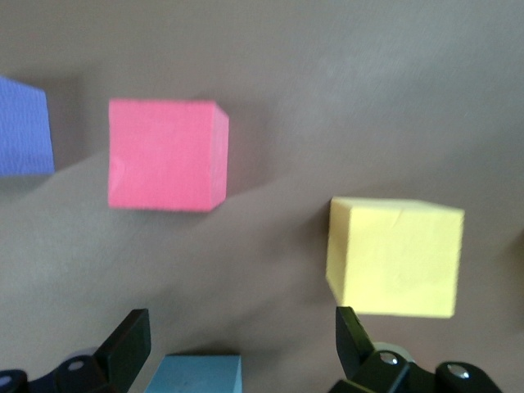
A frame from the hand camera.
(1) How far are the fingers' ends from the blue cube @ (26,151) in centimetres? A rough figure will do. Just the number.
Solution: 18
(2) Estimate the left/right move needed to align the gripper with the yellow block @ (394,250). Use centimetres. A rough figure will do. Just the number. Use signs: + is right.
Solution: +8
(3) How far sideways must you move the gripper to be aligned with the light blue block @ (184,372) in centimetres? A rough figure will do. Just the number. Count right as positive.
Solution: -5
